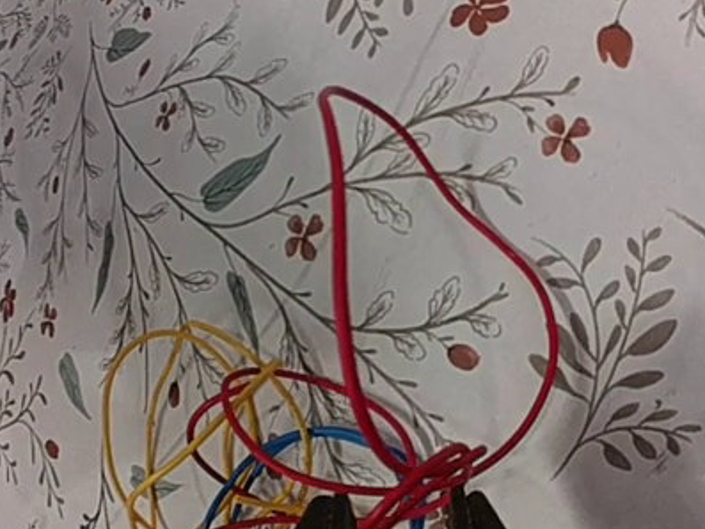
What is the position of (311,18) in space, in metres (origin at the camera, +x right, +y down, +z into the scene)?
(-0.014, -0.078, 0.182)

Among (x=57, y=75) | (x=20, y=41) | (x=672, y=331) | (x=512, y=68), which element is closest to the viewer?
(x=672, y=331)

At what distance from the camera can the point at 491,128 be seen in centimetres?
14.2

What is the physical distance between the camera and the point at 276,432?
6.39 inches

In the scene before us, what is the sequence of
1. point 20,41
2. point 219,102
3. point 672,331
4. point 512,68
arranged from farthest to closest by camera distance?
point 20,41 > point 219,102 > point 512,68 > point 672,331

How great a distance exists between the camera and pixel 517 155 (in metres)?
0.137

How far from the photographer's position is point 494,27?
5.73 inches

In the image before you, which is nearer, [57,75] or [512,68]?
[512,68]

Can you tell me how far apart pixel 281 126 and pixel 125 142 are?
0.276 feet

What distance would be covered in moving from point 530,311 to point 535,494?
41 mm

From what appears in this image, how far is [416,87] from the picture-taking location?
15.6 centimetres

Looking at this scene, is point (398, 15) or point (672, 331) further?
point (398, 15)

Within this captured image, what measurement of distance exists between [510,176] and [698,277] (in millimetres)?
50

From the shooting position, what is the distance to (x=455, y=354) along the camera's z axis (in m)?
0.138

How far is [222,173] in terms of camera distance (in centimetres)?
19.1

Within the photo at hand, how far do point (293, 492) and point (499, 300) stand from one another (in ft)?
0.247

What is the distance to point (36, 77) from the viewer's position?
0.966 ft

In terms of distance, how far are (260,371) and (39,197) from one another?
171 millimetres

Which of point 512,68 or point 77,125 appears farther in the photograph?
point 77,125

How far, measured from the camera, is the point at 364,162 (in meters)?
0.161

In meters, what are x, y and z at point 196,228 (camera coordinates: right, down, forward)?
(-0.051, -0.011, 0.193)

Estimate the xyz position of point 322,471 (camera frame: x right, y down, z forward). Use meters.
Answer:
(-0.008, 0.054, 0.152)

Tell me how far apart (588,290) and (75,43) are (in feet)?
0.891
